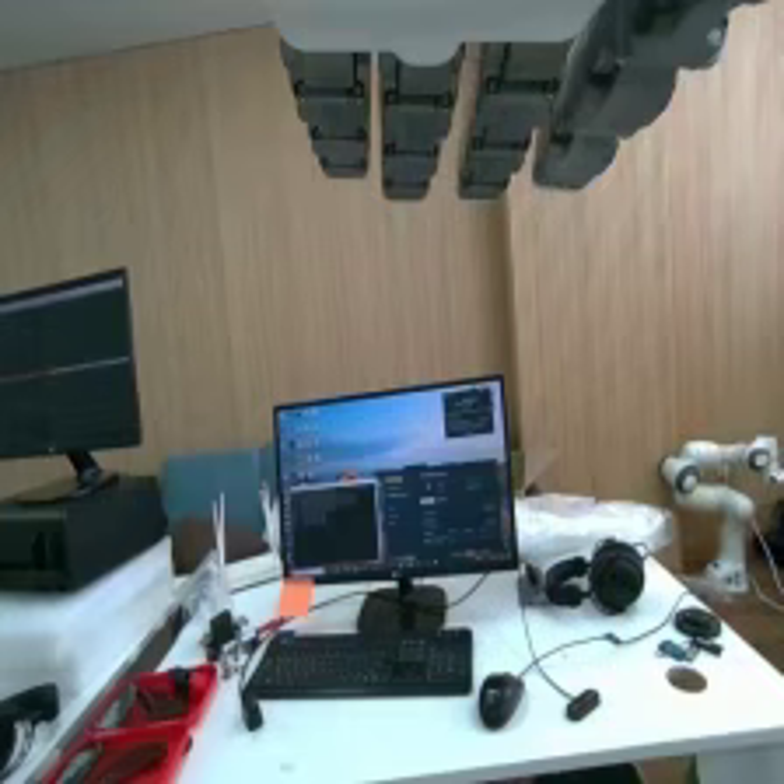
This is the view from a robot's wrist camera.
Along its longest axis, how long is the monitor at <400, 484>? 535 mm
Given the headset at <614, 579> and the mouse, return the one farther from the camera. the headset
